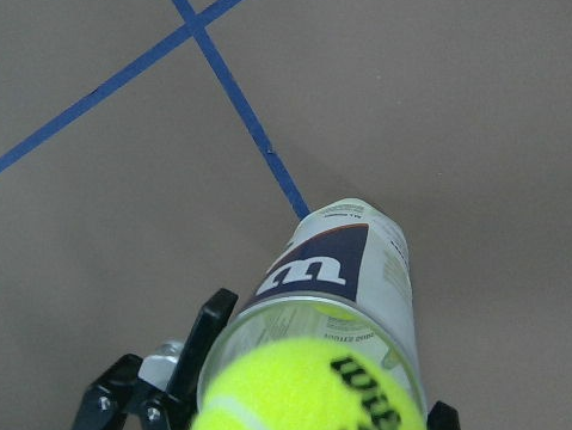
Query: Pixel [71, 324] is it farther from camera than pixel [290, 163]? Return a boolean.
Result: true
Query: how much further back is pixel [190, 270] compared to pixel [260, 399]
(Unit: cm) Leave out the unit.
Result: 27.7
Query: Which is the far one, pixel [37, 349] or pixel [569, 198]?
Result: pixel [37, 349]
Query: distance camera pixel [552, 81]
(Unit: cm) Leave out the unit.
Result: 34.4
Query: Pixel [290, 163] from pixel [190, 270], distance, in cm? Leave out the unit.
Result: 11.4
Query: How far apart are pixel [71, 324] and pixel [37, 349] in real space, point to point, in cm? Leave out the unit.
Result: 4.2
